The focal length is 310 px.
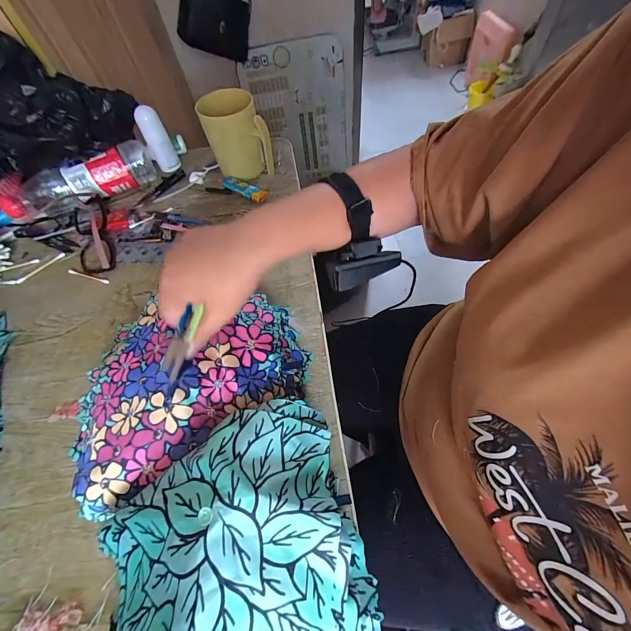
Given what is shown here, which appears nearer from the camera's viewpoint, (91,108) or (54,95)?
(54,95)

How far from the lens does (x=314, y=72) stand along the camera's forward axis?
3.793 ft

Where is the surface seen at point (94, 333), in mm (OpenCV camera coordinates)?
(-273, 22, 380)

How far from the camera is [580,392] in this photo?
0.161 metres

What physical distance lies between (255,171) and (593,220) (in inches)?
18.28

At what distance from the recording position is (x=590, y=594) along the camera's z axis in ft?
0.507

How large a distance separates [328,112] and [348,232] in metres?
1.287

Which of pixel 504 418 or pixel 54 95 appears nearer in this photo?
pixel 504 418

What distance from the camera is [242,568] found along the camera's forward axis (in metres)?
0.185

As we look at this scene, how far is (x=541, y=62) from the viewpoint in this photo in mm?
1380

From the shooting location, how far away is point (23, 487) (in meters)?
0.297

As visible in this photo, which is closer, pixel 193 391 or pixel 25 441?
pixel 193 391

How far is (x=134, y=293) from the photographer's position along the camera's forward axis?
41.0 centimetres

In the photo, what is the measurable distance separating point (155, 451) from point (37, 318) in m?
0.298

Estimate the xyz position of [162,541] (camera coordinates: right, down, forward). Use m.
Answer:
(-0.100, 0.148, 0.200)

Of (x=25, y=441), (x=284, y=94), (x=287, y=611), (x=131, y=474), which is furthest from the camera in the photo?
(x=284, y=94)

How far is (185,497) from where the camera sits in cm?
20.6

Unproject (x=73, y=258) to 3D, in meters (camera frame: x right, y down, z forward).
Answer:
(-0.349, -0.082, 0.442)

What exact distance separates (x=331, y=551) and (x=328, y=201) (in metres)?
0.266

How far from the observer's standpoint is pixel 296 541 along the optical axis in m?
0.199

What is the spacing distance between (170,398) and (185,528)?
0.100m

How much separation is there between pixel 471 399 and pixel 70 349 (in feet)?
1.434

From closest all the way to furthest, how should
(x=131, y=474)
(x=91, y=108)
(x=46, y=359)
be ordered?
(x=131, y=474) → (x=46, y=359) → (x=91, y=108)
